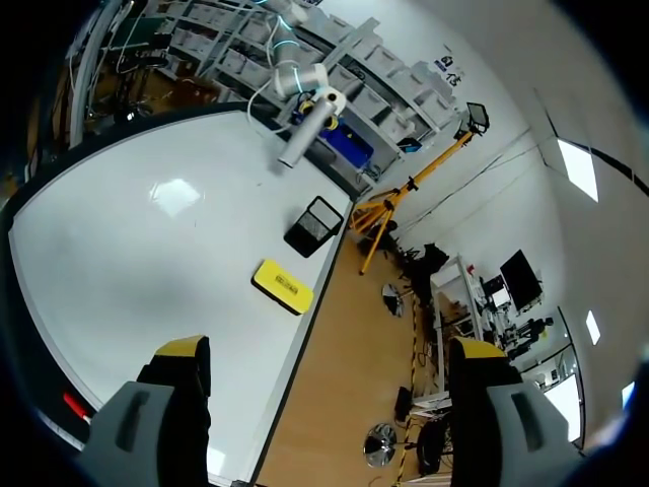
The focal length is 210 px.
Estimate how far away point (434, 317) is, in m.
2.46
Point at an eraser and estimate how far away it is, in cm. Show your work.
Position in the image: (282, 287)
Edge pixels: (258, 268), (309, 308)
Apparent size = √((309 - 258)² + (308 - 268)²) = 65 px
Physical size ≈ 11.2 cm
Distance = focal length · physical size / apparent size = 210 · 11.2 / 65 = 36.2 cm
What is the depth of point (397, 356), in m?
1.68
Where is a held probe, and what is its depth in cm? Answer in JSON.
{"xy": [297, 137], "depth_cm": 44.3}
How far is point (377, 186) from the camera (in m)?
2.03
